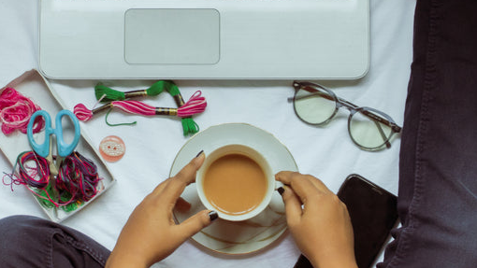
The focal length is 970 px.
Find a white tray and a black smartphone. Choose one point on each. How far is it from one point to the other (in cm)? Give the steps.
White tray: at (21, 140), depth ≈ 112.4 cm
Black smartphone: at (366, 236), depth ≈ 109.3 cm
Gap in the image plane ≈ 40.9 cm
Depth gap = 112.4 - 109.3 = 3.1 cm
Total distance = sqrt(gap in the image plane^2 + depth gap^2) = sqrt(40.9^2 + 3.1^2) = 41.0 cm
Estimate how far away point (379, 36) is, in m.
1.125
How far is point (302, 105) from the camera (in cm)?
111.9
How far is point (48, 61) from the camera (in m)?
1.107
